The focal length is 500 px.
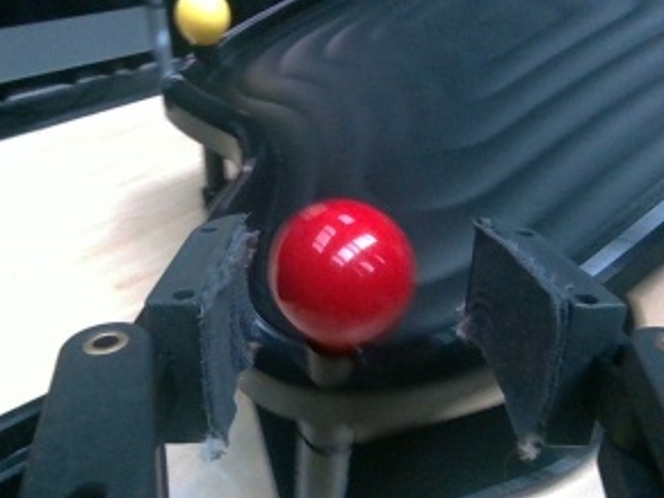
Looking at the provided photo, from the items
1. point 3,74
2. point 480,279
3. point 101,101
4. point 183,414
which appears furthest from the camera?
point 101,101

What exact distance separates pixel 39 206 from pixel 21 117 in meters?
1.782

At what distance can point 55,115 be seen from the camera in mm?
1826

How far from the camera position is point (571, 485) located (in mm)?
219

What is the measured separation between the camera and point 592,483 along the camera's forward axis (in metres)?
0.221

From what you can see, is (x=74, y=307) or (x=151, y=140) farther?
(x=151, y=140)

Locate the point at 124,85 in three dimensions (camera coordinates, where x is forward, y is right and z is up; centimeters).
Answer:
(207.3, -89.0, 70.0)

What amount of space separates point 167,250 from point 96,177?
0.396 ft

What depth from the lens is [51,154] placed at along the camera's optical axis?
42.1 centimetres

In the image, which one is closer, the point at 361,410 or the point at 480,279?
the point at 480,279

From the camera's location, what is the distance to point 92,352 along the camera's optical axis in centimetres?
6.8

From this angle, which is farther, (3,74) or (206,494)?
(3,74)

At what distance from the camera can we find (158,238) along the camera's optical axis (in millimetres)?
337

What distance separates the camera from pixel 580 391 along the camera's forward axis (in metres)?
0.076

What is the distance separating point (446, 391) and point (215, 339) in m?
0.072

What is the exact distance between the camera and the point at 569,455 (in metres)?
0.225

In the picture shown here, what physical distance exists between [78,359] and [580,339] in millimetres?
71

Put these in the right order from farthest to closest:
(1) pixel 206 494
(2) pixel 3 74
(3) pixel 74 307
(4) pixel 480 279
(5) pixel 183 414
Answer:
(2) pixel 3 74
(3) pixel 74 307
(1) pixel 206 494
(4) pixel 480 279
(5) pixel 183 414

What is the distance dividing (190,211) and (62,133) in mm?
187

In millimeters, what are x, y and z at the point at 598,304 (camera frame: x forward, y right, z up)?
(72, 38, -8)

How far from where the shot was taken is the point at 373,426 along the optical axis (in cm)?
12.9

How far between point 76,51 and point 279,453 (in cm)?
176.5

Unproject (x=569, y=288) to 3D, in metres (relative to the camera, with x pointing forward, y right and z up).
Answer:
(0.077, 0.036, -0.006)
